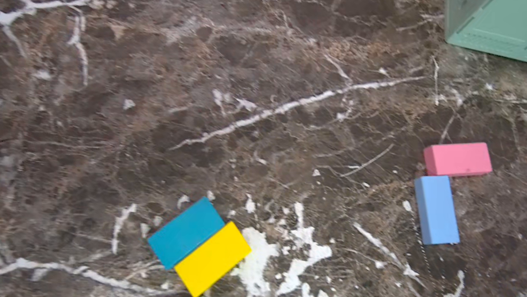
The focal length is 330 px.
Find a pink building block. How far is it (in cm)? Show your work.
Position in the image: (450, 159)
Edge pixels: (425, 161), (489, 158)
Span in pixels = √((489 - 425)² + (161 - 158)²) = 64 px
Physical span ≈ 6.6 cm
Distance = focal length · physical span / span in pixels = 330 · 6.6 / 64 = 34.0 cm
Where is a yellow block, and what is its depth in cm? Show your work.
Position in the image: (214, 258)
Edge pixels: (184, 283), (242, 236)
Span in pixels = √((242 - 184)² + (283 - 236)²) = 75 px
Physical span ≈ 5.9 cm
Distance = focal length · physical span / span in pixels = 330 · 5.9 / 75 = 26.0 cm
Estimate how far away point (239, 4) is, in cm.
34.9
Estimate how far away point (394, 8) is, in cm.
37.2
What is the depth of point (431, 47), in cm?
36.7
